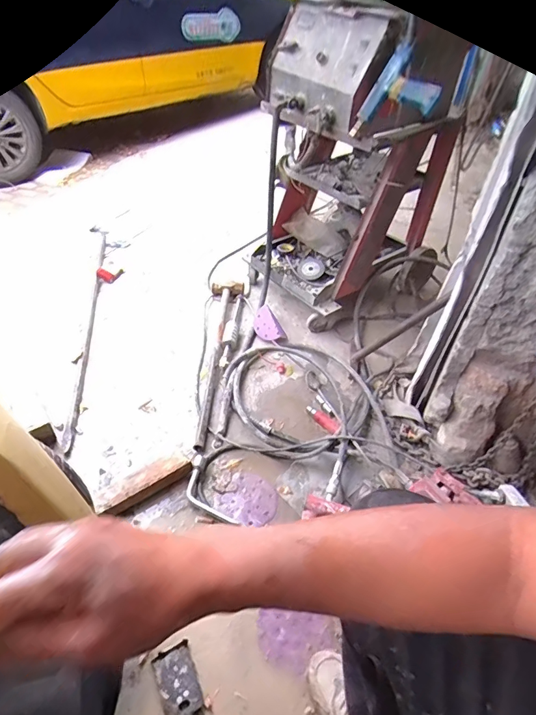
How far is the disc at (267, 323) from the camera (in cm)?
140.8
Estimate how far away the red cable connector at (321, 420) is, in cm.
115.5
